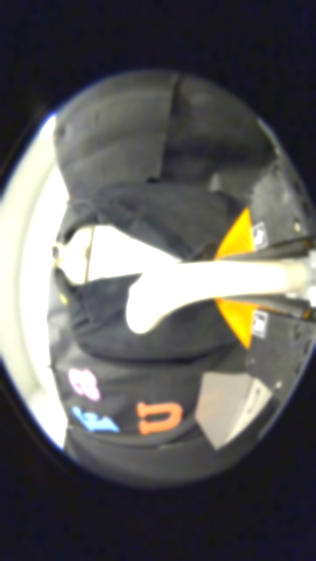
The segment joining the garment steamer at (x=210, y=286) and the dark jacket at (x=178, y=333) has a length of 131 millimetres.
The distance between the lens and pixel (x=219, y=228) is 243 millimetres.
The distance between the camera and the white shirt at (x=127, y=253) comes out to 241 millimetres.
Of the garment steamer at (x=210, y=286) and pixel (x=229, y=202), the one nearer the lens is the garment steamer at (x=210, y=286).
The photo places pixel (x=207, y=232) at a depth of 241 millimetres.
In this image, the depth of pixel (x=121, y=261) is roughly 239 millimetres.
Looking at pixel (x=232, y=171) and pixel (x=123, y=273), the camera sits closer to pixel (x=123, y=273).
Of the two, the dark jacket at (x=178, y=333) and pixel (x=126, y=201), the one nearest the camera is the dark jacket at (x=178, y=333).
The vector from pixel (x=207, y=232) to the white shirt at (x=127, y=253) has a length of 174 millimetres.
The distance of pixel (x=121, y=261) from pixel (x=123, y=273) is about 23 millimetres.
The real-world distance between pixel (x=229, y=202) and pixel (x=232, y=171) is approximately 704 millimetres.
